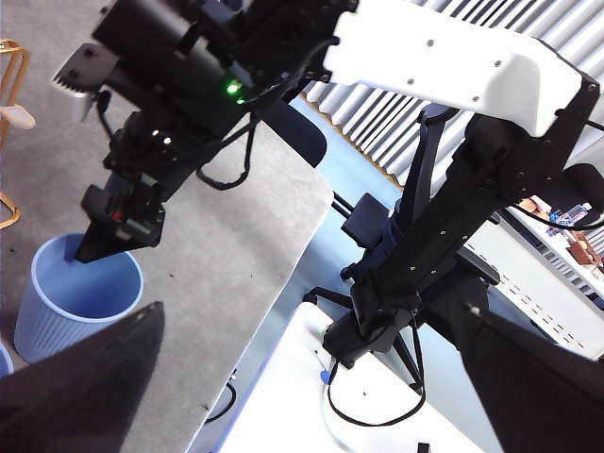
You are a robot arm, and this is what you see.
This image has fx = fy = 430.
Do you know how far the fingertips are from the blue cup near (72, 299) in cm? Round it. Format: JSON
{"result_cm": 34}
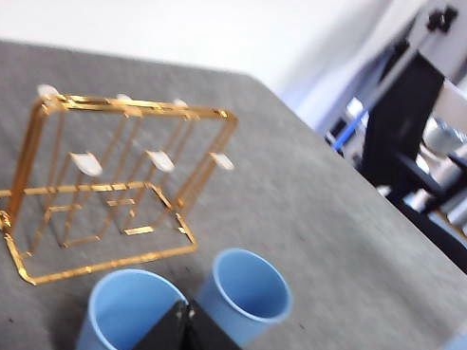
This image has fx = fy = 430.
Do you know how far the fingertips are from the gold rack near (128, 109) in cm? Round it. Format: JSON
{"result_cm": 29}
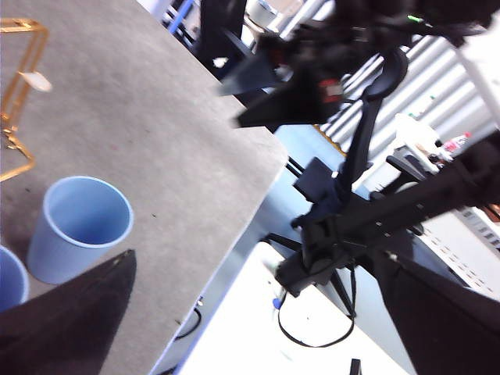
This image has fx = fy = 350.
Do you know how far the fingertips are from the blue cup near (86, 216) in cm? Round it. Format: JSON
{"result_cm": 33}
